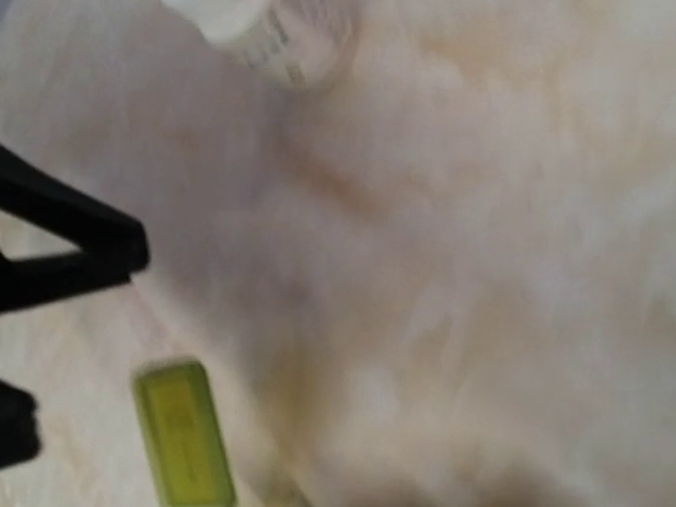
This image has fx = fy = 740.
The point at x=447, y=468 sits 16.0 centimetres from the camera.
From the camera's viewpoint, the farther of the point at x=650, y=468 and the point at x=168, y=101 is the point at x=168, y=101.
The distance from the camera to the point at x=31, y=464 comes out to 28.6 centimetres.
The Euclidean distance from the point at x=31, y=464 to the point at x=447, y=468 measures 20.2 centimetres.
